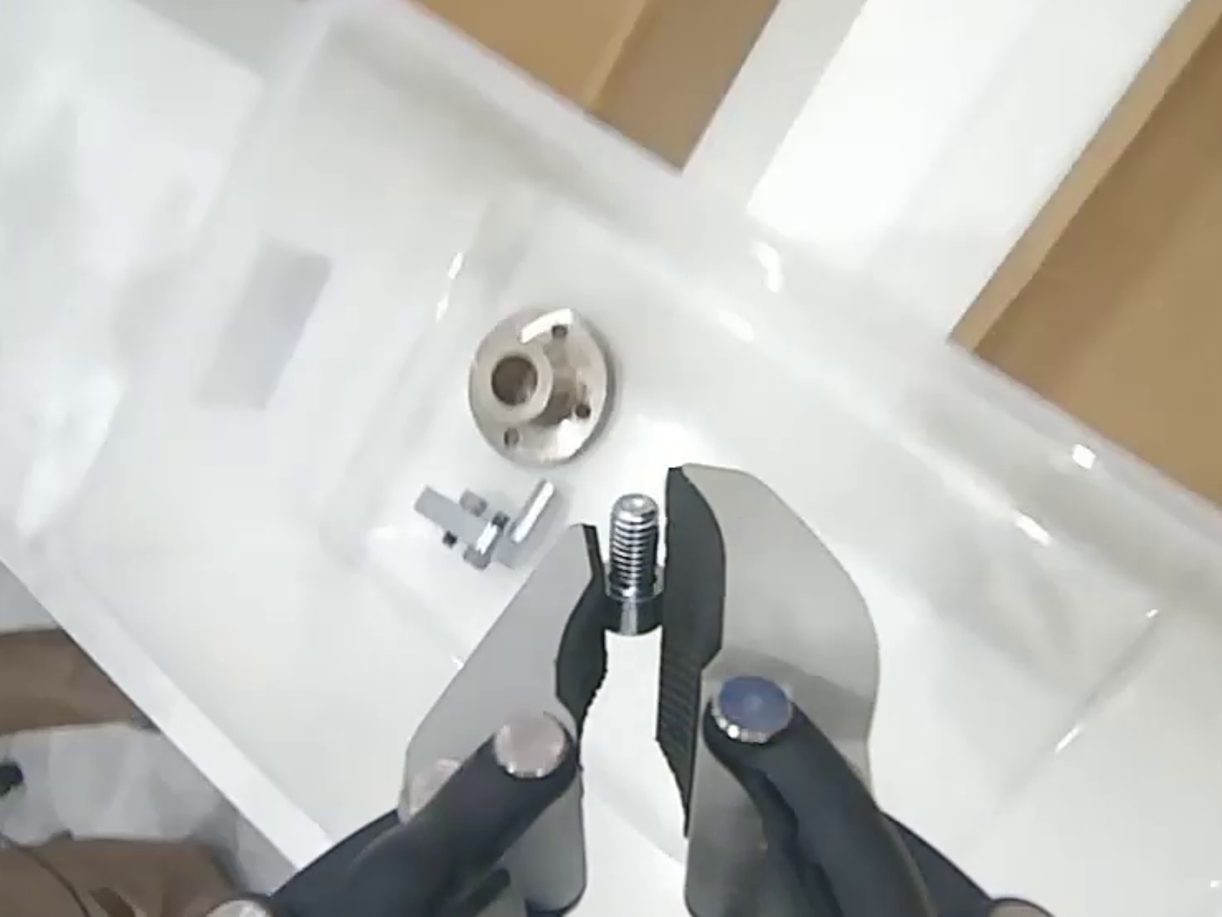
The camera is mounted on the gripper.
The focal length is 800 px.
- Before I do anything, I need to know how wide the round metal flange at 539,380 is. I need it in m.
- about 0.052 metres
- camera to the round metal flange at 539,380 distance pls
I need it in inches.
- about 10.6 inches
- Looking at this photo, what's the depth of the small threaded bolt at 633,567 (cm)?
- about 11.6 centimetres
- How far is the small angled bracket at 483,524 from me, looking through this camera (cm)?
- about 28.6 centimetres
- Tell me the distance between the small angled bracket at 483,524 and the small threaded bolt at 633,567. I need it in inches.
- about 7.1 inches
